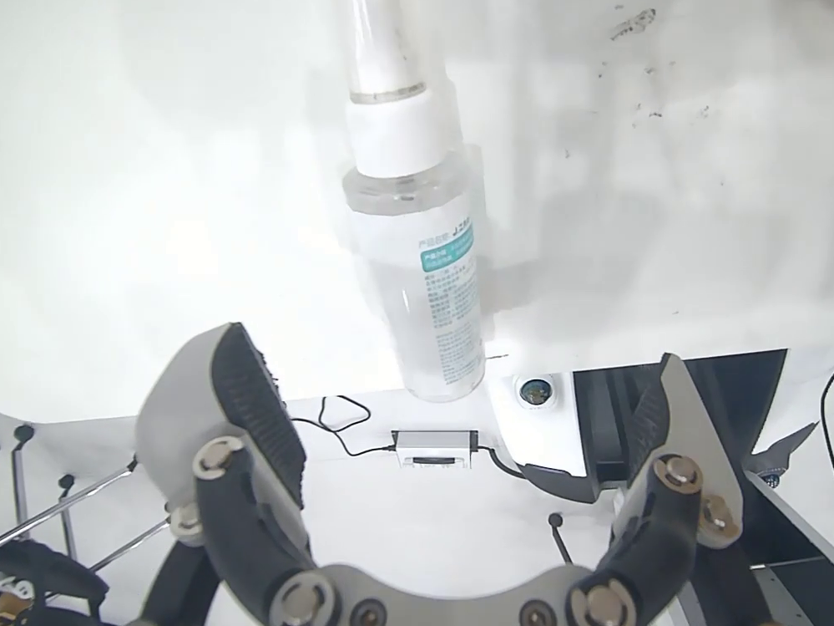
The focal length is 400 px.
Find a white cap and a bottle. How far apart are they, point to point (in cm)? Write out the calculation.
White cap: pixel (395, 121), depth ≈ 10.4 cm
Bottle: pixel (406, 188), depth ≈ 11.5 cm
Difference across the image ≈ 1.4 cm
Depth difference = 11.5 − 10.4 = 1.1 cm
Distance = √(difference across the image² + depth difference²) = √(1.4² + 1.1²) = 1.8 cm
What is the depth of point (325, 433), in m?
1.317
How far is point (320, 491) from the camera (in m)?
1.544
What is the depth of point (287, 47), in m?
0.116
